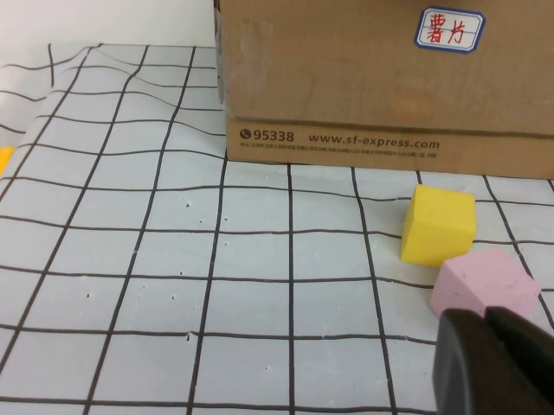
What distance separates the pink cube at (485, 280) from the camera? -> The pink cube at (485, 280) has a depth from the camera of 27.1 cm.
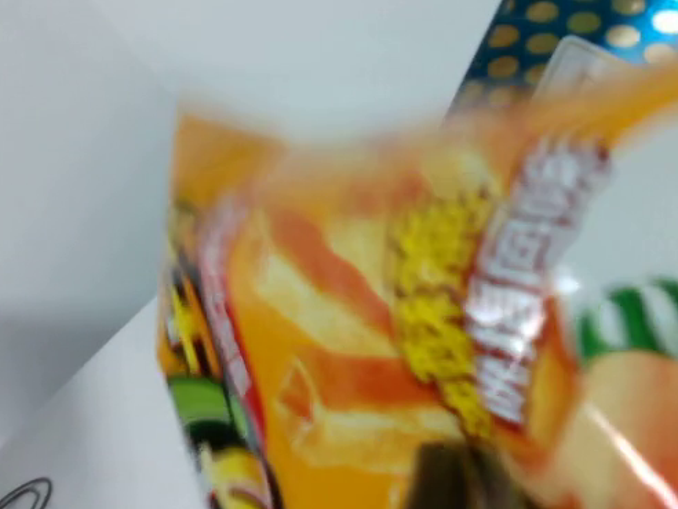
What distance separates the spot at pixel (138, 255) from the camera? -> The spot at pixel (138, 255) has a depth from the camera of 104.9 cm.
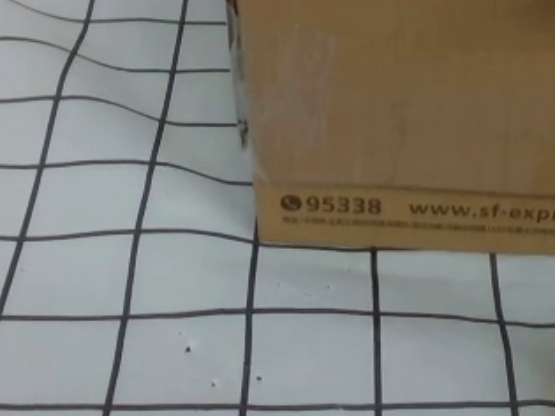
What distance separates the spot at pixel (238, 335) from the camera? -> The spot at pixel (238, 335) has a depth from the camera of 41.0 cm.
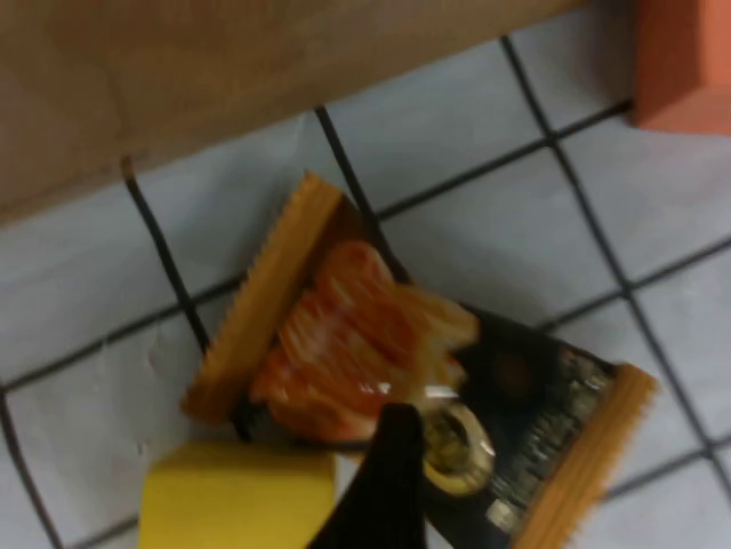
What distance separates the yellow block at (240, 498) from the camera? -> The yellow block at (240, 498) has a depth from the camera of 13.5 cm.
